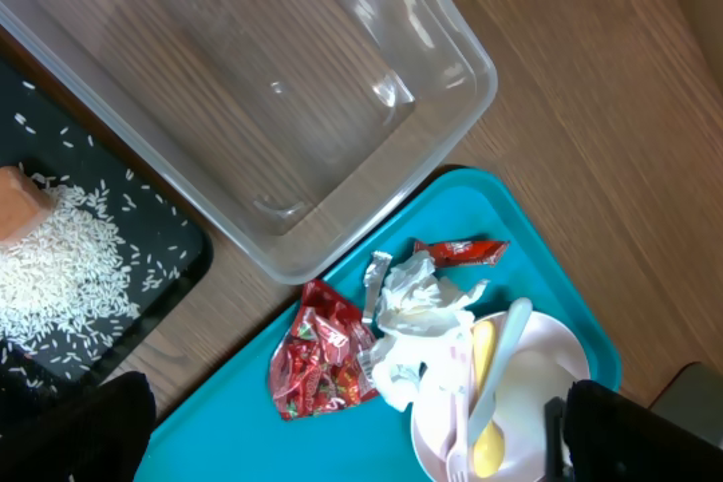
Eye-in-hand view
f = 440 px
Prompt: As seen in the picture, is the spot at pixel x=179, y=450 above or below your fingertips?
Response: Below

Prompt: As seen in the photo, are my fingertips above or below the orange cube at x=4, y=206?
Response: Below

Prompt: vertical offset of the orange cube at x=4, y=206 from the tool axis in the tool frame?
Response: Down: 1.0 inches

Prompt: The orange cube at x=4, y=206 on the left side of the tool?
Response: Yes

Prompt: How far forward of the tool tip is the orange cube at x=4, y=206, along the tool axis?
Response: Approximately 7.1 inches

